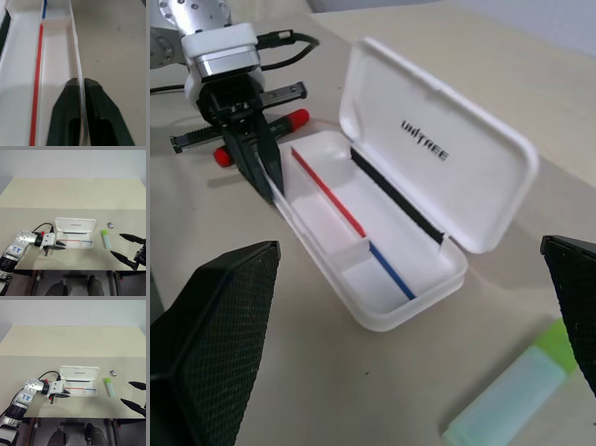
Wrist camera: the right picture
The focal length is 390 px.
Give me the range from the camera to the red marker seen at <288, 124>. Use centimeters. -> Approximately 38.2 centimeters.
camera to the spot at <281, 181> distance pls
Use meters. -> Close to 0.317 meters.
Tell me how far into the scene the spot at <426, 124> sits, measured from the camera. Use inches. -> It's roughly 11.4 inches from the lens.
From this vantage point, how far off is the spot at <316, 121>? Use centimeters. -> Approximately 41.0 centimeters.
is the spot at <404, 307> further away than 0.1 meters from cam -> yes
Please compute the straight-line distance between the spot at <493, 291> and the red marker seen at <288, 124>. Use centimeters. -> Approximately 25.0 centimeters.
